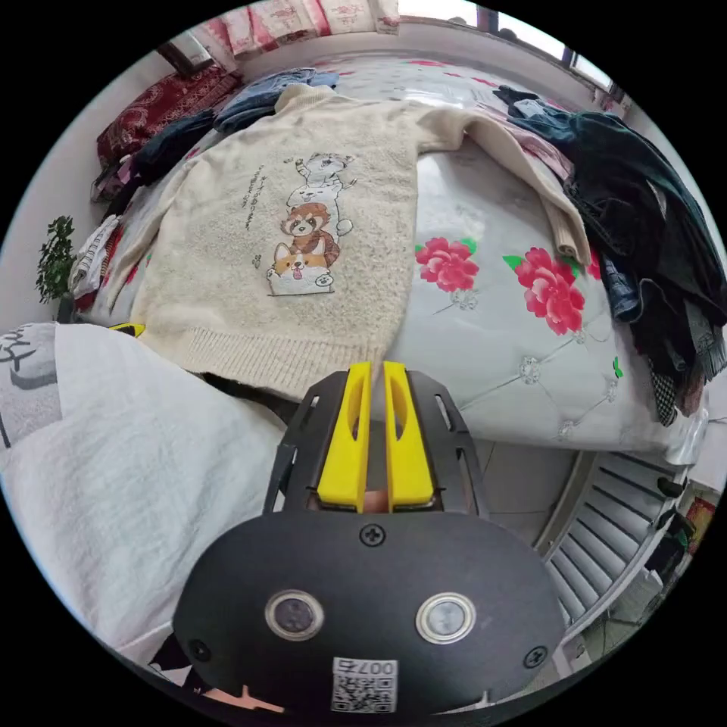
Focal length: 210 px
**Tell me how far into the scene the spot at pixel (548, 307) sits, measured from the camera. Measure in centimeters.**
23.7 cm

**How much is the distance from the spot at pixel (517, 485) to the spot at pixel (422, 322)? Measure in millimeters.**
1188 mm

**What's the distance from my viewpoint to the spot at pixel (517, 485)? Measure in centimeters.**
87.3 cm

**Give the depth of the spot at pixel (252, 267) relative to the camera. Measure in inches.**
10.6 in

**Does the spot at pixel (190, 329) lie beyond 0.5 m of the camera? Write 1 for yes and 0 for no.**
0

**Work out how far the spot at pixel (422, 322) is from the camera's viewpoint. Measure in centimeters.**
25.6 cm

